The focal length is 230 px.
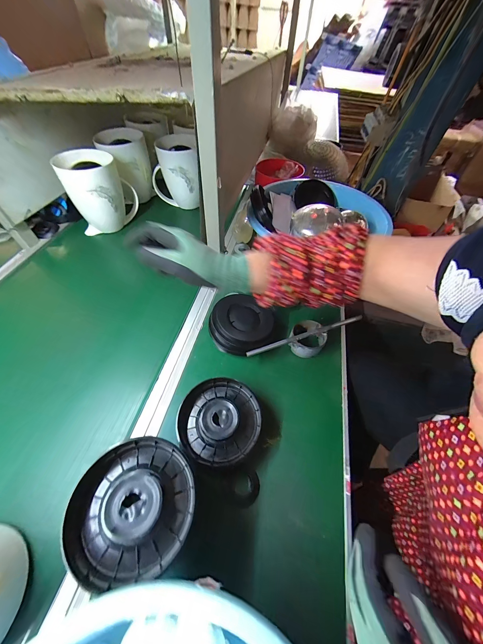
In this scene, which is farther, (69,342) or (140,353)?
(140,353)

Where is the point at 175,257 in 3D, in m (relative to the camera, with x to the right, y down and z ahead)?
(-0.087, -0.085, 0.310)

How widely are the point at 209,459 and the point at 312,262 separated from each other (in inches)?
13.60

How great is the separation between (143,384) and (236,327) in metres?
0.551

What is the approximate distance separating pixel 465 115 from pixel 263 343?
35.83 inches

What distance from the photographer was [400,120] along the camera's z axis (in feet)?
1.871

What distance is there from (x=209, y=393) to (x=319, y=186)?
29.62 inches

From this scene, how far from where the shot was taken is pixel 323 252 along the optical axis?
1.054 ft

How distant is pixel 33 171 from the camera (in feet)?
2.132

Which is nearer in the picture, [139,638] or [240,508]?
[139,638]

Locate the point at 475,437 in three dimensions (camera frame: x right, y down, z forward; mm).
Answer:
(235, 115, 233)

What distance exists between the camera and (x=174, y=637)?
0.269 meters

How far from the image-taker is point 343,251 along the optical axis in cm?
31.7

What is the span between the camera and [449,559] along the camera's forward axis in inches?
9.22

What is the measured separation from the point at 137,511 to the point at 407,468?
485 mm

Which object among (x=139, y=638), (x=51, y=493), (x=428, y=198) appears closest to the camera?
(x=139, y=638)

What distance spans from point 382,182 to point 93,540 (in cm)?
109.5

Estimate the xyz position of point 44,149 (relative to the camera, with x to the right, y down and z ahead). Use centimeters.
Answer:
(-54.9, -48.3, 66.6)

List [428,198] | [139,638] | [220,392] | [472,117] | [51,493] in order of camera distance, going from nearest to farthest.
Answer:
[139,638] → [220,392] → [51,493] → [472,117] → [428,198]

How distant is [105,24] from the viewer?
1.299m

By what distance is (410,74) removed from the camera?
1.808ft

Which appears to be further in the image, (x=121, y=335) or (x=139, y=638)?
(x=121, y=335)

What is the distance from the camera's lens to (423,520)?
39.5cm
